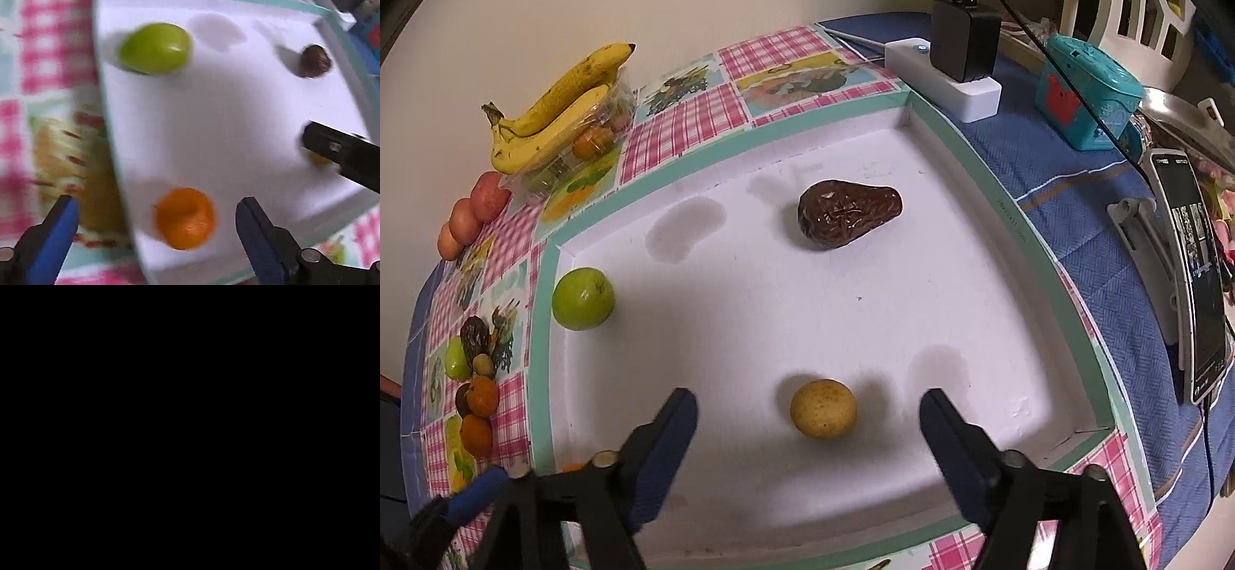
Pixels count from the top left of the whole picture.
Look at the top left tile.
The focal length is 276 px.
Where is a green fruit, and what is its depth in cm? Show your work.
Position in the image: (155, 47)
Opposite edges: (118, 48), (192, 48)
Size in pixels = 192 − 118 = 74 px
Physical size ≈ 5.2 cm
Distance = focal length × physical size ÷ size in pixels = 276 × 5.2 ÷ 74 = 19.4 cm
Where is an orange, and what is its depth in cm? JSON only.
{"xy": [184, 223], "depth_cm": 13.9}
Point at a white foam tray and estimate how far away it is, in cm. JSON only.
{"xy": [240, 97], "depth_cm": 21.6}
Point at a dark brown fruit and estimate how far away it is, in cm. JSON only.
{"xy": [314, 61], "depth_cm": 22.3}
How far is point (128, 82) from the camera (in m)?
0.198
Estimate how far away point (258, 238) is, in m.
0.082
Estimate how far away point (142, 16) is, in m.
0.229
